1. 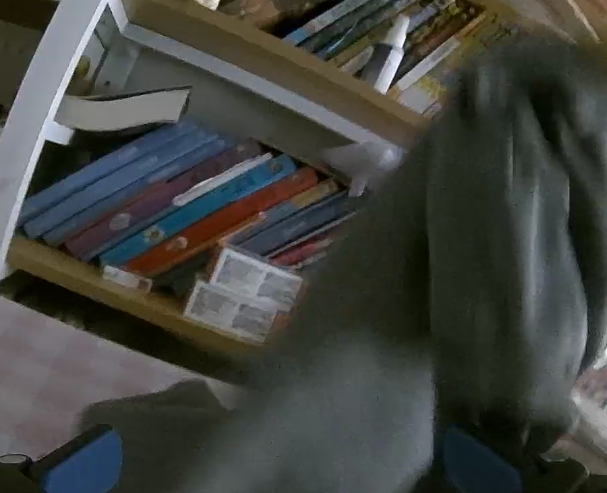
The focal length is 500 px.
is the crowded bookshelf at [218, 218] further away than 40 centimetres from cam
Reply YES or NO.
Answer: YES.
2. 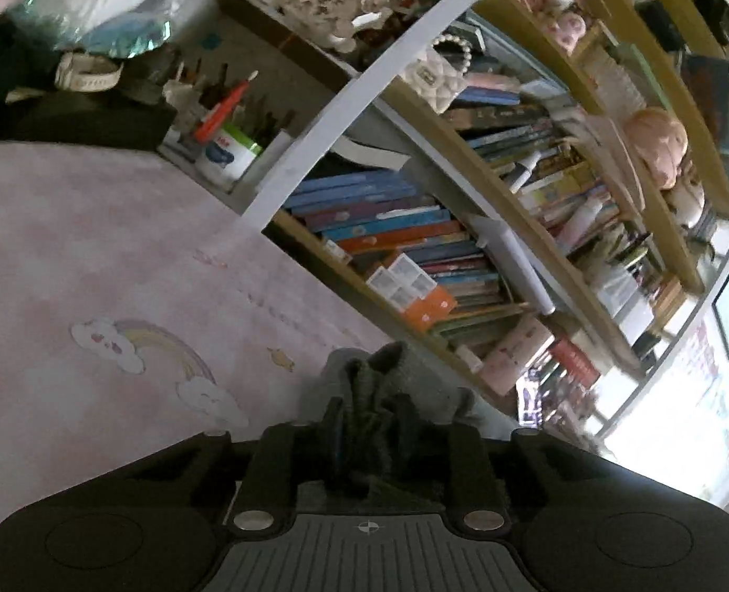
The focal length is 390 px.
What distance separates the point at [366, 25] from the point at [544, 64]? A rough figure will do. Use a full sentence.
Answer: The distance of the point at [366, 25] from the point at [544, 64] is about 37 centimetres.
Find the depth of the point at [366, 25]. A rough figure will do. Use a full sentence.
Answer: The distance between the lens and the point at [366, 25] is 52 centimetres.
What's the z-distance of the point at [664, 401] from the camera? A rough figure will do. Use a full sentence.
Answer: From the viewpoint of this photo, the point at [664, 401] is 126 centimetres away.
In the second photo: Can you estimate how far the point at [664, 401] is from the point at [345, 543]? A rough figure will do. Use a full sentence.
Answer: The estimated distance from the point at [664, 401] to the point at [345, 543] is 180 centimetres.
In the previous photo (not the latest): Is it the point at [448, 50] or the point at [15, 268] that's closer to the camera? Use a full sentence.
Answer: Measured from the camera, the closer of the point at [448, 50] and the point at [15, 268] is the point at [15, 268].
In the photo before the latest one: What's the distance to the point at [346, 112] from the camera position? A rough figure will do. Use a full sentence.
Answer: The distance between the lens and the point at [346, 112] is 59 centimetres.
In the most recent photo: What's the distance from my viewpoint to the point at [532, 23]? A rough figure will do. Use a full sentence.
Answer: Looking through the camera, the point at [532, 23] is about 54 centimetres away.
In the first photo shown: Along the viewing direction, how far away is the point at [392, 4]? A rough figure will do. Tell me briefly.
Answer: The scene depth at the point at [392, 4] is 57 centimetres.
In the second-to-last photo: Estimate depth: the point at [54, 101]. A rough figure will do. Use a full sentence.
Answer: From the lens, the point at [54, 101] is about 42 centimetres away.
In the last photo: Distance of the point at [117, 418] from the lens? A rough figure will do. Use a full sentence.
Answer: The camera sees the point at [117, 418] at a depth of 13 centimetres.
